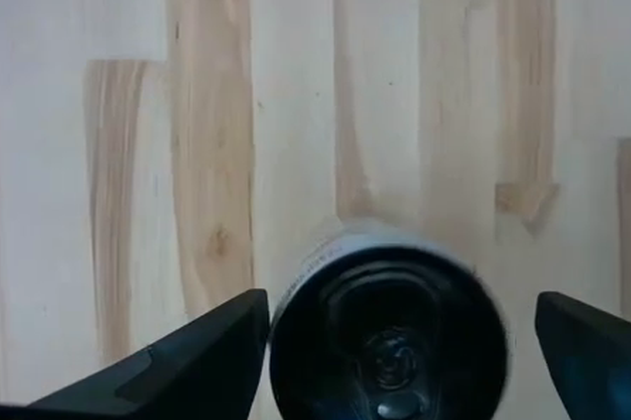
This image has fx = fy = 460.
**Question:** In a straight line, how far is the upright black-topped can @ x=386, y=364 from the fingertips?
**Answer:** about 1.3 cm

